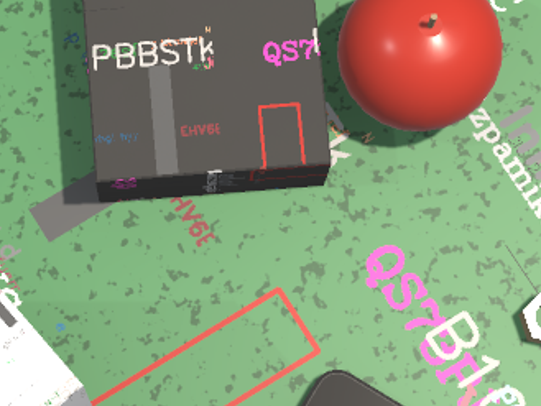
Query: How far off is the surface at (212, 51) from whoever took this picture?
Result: 0.685 metres.
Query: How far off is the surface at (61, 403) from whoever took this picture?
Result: 0.565 metres.
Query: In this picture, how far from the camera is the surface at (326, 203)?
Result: 0.713 metres.
